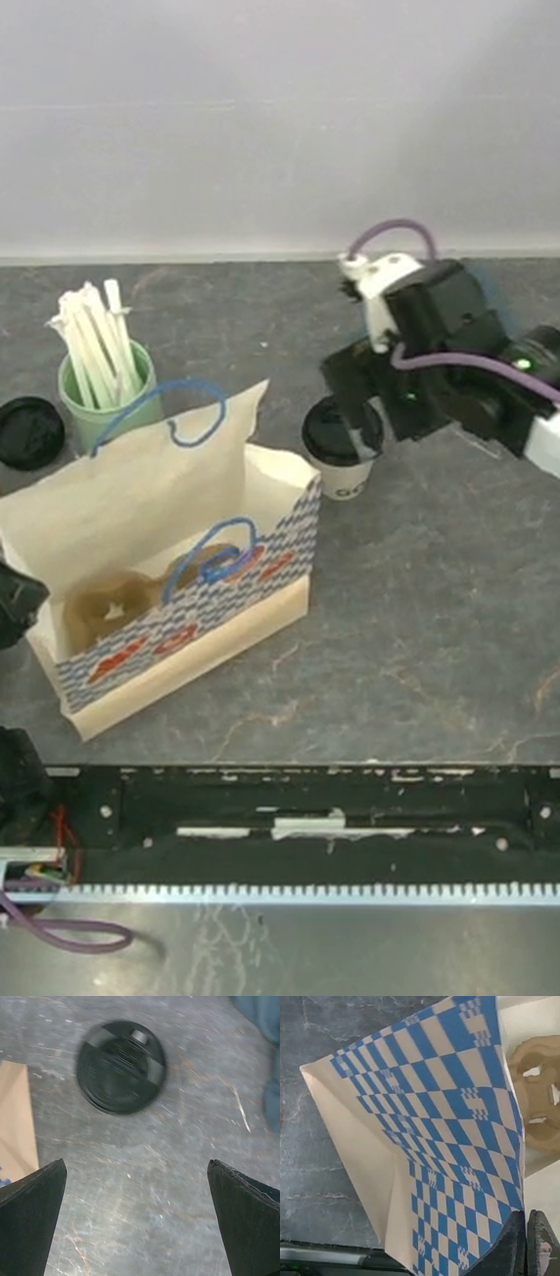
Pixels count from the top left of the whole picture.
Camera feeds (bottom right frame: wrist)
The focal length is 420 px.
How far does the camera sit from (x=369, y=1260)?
400 mm

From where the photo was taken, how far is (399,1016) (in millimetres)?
405

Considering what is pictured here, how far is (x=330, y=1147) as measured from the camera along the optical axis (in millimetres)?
396

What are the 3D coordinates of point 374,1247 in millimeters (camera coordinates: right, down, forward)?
(-39, 102, 403)

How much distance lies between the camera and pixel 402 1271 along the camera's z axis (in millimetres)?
399

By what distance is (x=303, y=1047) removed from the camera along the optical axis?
0.393 m

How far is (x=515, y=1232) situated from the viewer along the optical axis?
116 millimetres

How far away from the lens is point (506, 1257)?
0.319ft

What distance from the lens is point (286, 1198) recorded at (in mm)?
390

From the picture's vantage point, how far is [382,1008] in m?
0.404
